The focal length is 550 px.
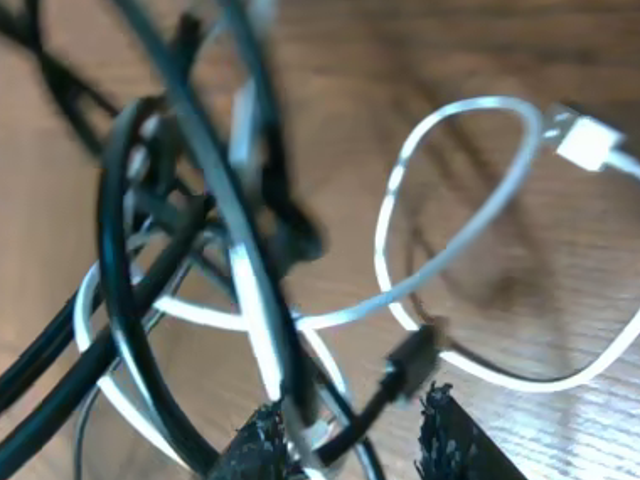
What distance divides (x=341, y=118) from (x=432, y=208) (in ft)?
0.215

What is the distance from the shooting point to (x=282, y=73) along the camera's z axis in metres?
0.280

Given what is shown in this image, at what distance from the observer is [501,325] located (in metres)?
0.192

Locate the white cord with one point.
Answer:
[583, 140]

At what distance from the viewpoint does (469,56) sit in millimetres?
211

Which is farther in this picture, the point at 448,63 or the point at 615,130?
the point at 448,63

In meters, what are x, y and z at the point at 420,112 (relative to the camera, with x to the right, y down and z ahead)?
(0.041, -0.052, 0.223)

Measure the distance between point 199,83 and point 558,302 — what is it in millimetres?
238

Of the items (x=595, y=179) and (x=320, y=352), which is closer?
(x=595, y=179)

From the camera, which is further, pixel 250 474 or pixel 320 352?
pixel 320 352

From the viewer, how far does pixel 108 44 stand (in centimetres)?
40.6

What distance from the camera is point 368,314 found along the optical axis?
231 millimetres

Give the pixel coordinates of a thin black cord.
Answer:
[381,394]

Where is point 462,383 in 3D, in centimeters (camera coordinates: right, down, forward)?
(5.3, 5.3, 20.0)

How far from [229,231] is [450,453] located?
5.7 centimetres

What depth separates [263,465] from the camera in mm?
80

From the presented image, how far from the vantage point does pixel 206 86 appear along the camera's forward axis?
32.2 centimetres

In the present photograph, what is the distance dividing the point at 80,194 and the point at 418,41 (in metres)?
0.295

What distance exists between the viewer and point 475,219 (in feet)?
0.647
